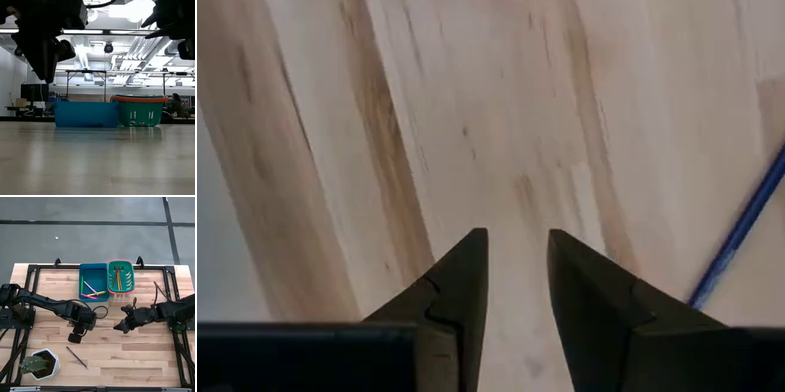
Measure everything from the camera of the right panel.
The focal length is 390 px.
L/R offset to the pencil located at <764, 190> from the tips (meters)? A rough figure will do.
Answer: Right by 0.14 meters
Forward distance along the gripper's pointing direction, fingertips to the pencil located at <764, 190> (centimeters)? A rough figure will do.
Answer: 9 centimeters
